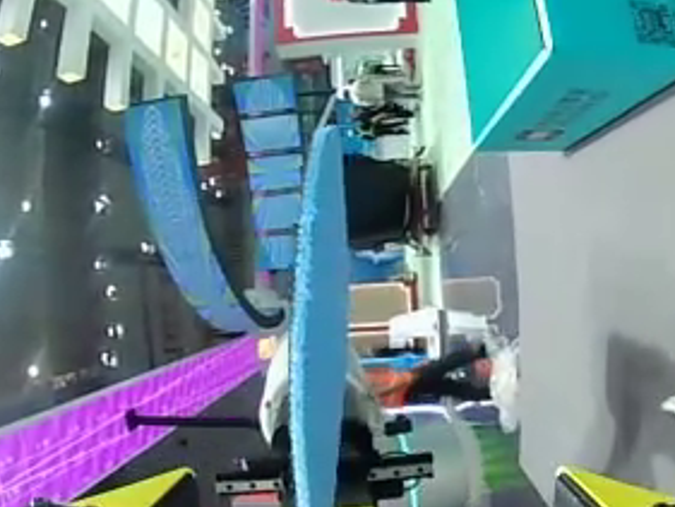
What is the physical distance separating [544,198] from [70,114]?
7.247 m

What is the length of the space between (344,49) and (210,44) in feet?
8.508

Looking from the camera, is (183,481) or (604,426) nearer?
(183,481)

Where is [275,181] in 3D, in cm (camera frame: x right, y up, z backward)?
(-97.8, 113.0, -787.7)

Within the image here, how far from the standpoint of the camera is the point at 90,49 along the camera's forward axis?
6.637 metres

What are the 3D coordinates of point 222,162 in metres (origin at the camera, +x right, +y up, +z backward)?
(-1.858, 1.480, -7.991)

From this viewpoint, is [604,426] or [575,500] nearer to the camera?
[575,500]

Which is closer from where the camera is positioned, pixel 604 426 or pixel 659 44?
pixel 659 44

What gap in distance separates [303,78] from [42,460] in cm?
682.8

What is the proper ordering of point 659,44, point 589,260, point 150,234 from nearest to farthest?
point 659,44 → point 589,260 → point 150,234

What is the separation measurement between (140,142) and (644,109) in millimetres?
7974

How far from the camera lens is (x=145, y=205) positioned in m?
7.725

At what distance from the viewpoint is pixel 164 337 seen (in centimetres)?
824.9

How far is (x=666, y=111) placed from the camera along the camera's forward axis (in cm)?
39.3

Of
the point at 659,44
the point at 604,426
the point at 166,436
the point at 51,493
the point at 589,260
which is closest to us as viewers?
the point at 659,44

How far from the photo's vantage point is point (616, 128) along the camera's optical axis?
1.665ft

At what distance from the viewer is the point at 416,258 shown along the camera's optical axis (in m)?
7.767

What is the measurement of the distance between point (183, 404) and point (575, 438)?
26.506 feet

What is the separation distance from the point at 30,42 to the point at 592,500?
7.498 m

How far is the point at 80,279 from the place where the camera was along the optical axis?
6670 millimetres

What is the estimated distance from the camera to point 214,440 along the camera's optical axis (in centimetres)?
743.5

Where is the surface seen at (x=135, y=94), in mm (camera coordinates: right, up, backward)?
(-3329, 2639, -7667)

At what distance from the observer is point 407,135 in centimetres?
790.3
